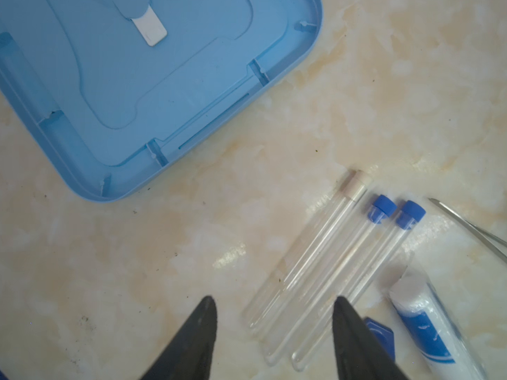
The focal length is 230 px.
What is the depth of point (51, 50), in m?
0.196
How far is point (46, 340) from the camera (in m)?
0.205
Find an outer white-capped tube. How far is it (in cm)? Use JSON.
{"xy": [456, 369], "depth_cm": 16.7}
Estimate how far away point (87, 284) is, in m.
0.204
